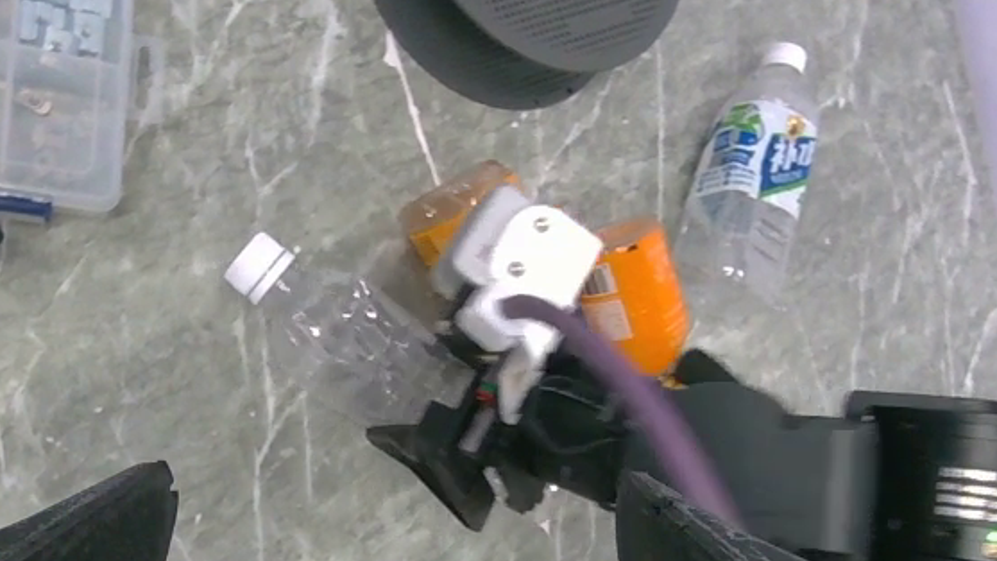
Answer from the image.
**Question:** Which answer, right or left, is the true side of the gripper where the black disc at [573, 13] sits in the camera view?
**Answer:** Right.

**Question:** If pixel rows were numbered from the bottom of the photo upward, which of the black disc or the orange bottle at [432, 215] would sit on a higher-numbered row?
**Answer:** The black disc.

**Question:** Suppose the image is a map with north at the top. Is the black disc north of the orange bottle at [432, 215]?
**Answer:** Yes.

